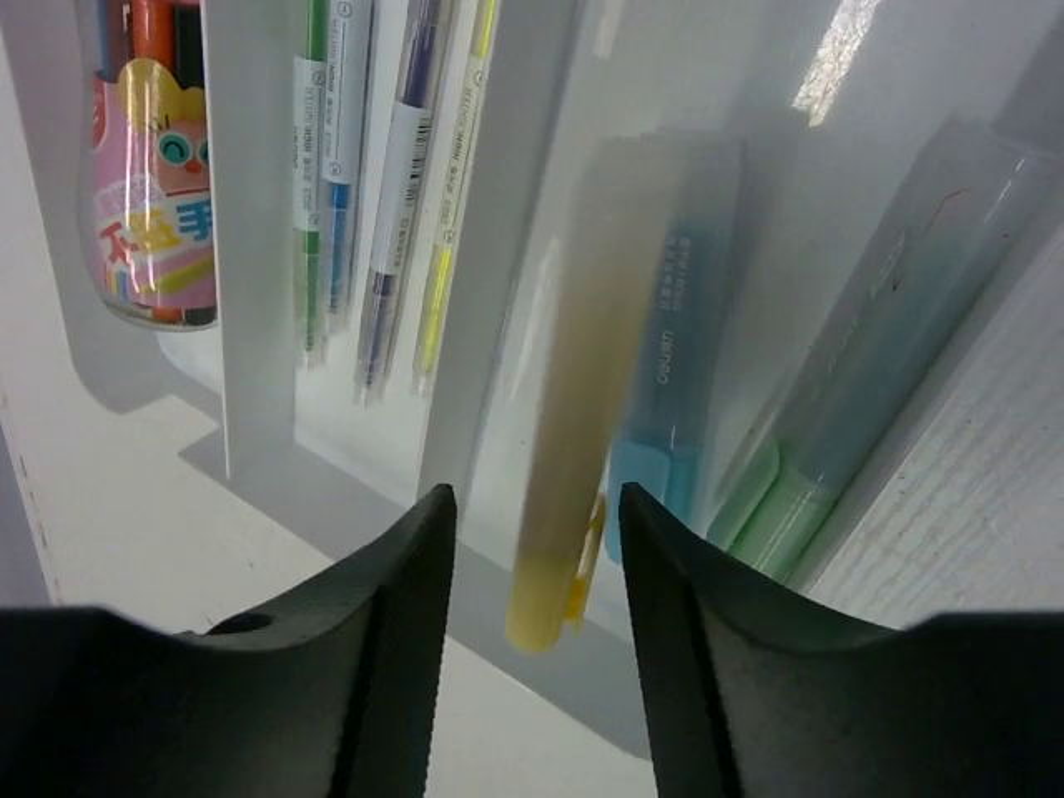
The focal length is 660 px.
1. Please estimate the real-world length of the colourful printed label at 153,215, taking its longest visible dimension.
68 millimetres
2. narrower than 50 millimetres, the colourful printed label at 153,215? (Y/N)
Y
